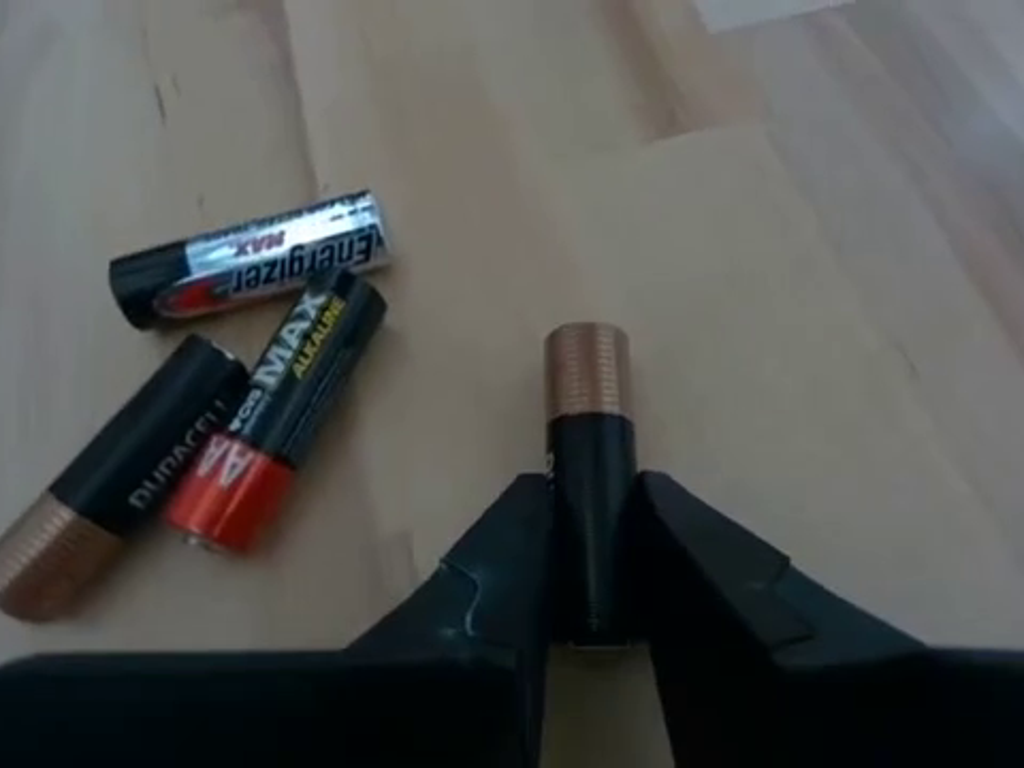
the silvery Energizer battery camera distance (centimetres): 10.1
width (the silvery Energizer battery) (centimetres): 1.1
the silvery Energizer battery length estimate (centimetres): 4.0
